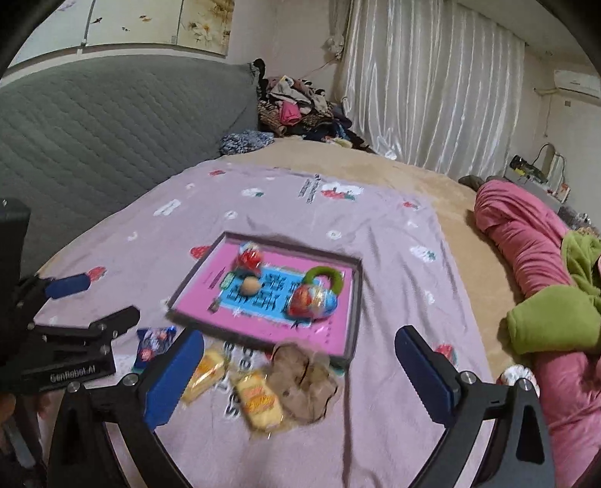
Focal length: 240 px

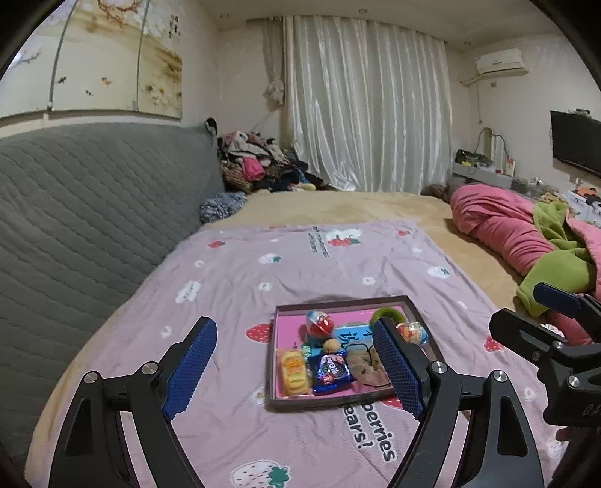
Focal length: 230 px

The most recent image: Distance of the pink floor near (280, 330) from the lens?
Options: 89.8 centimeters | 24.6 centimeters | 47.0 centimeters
47.0 centimeters

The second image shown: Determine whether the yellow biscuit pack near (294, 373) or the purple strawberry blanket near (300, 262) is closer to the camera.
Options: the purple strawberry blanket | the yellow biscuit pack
the yellow biscuit pack

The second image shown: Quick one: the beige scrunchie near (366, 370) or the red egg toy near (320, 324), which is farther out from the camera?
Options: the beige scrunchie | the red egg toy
the red egg toy

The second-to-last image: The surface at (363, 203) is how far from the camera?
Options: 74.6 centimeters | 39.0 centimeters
74.6 centimeters

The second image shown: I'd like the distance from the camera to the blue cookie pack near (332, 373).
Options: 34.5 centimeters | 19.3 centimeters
34.5 centimeters

